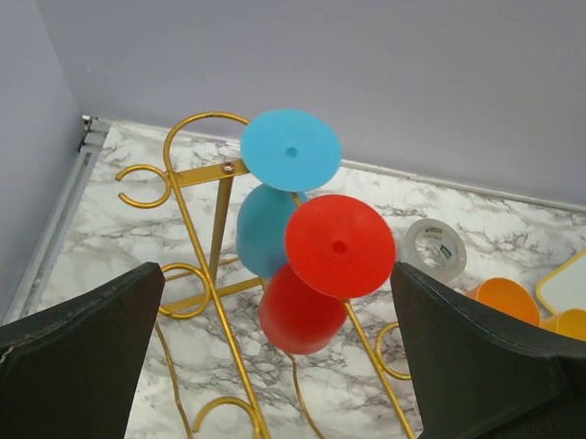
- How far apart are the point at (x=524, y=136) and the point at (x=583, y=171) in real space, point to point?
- ~17.5 cm
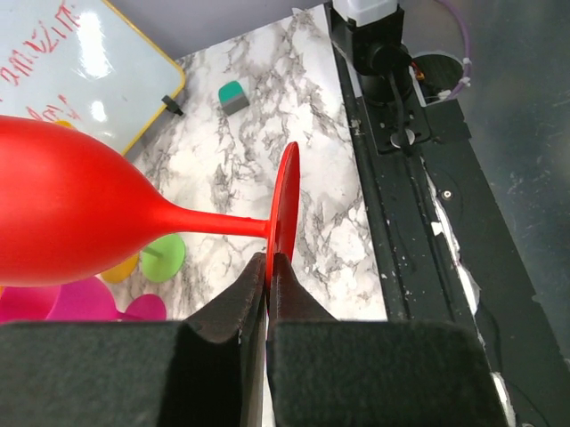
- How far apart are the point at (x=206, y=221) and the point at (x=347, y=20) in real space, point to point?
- ~31.0 cm
